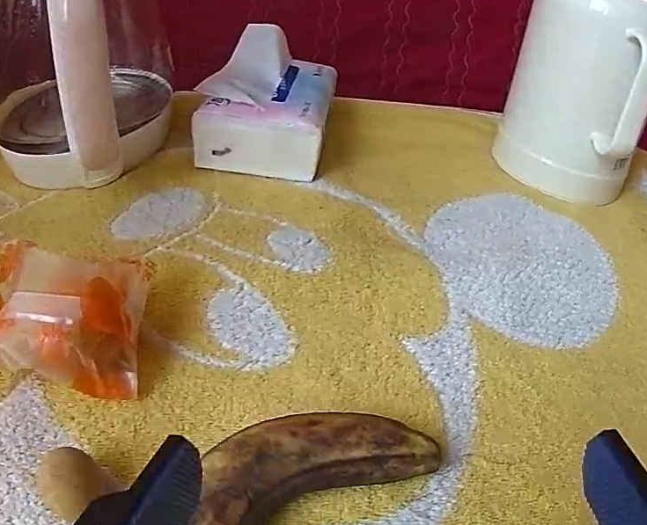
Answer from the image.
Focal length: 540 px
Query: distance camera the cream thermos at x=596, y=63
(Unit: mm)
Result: Around 344 millimetres
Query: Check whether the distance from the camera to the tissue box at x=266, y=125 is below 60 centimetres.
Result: Yes
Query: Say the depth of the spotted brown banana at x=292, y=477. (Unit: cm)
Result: Around 18.5 centimetres
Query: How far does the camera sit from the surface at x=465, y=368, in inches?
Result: Around 10.2 inches
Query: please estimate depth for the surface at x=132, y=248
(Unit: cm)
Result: Around 30.3 centimetres
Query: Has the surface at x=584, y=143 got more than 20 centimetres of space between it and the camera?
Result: Yes
